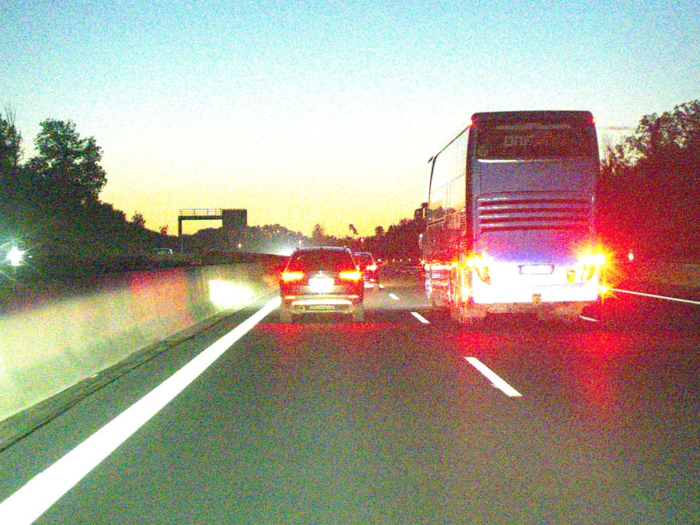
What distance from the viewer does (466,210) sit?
36645mm

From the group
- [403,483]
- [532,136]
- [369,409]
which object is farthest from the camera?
[532,136]

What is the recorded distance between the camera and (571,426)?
1508 centimetres

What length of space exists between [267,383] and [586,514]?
10020mm

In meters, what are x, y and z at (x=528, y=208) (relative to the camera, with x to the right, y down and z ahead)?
(3.16, -0.95, 31.09)

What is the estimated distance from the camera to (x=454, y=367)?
22170 millimetres

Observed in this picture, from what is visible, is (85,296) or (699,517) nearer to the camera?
(699,517)

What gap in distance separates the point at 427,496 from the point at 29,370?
7.34 m

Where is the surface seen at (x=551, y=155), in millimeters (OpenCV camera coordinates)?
(3571, -1883, 31022)

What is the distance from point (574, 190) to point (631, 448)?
1797 cm

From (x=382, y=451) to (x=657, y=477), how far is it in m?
2.35

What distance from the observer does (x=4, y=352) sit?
16177 mm

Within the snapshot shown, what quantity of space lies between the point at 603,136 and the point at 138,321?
31.7 feet

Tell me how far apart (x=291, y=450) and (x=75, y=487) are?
8.79 ft

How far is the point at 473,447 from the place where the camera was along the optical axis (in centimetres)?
1352

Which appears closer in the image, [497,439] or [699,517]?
[699,517]

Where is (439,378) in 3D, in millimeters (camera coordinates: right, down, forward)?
(1051, 1355, 20622)

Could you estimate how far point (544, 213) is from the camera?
31015 mm

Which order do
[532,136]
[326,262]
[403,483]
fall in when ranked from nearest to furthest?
1. [403,483]
2. [532,136]
3. [326,262]

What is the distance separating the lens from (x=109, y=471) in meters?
12.1

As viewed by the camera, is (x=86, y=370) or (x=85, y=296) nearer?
(x=86, y=370)

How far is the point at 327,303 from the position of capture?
1355 inches

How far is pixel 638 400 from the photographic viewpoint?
57.6 ft
